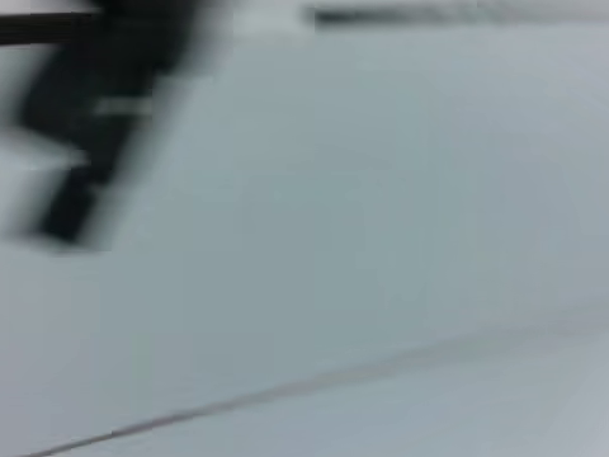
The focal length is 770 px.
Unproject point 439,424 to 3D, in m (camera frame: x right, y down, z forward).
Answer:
(0.092, 0.133, 0.521)

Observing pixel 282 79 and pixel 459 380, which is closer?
pixel 459 380

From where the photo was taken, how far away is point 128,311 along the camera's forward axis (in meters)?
0.56

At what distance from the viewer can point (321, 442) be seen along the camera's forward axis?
509mm

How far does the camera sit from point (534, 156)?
658mm

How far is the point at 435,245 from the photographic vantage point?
0.61m

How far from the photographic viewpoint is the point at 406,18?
72.3 centimetres

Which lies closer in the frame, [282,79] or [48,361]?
[48,361]

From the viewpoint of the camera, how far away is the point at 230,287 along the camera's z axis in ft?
1.90

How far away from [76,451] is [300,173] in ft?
0.92

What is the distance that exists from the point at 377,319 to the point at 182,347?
0.14m

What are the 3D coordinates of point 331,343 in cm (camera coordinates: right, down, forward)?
(2.0, 8.3, 55.6)

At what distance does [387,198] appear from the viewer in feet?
2.08

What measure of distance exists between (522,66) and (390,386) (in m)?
0.34

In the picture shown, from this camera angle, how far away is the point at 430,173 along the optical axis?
0.65 metres

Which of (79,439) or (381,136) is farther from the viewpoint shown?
(381,136)

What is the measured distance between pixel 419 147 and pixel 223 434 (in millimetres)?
297

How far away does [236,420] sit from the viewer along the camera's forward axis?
0.52 meters

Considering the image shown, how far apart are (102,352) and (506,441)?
0.28 meters

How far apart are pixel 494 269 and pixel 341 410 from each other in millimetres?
169

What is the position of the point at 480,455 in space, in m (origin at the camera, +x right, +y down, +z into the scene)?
(0.117, 0.151, 0.510)
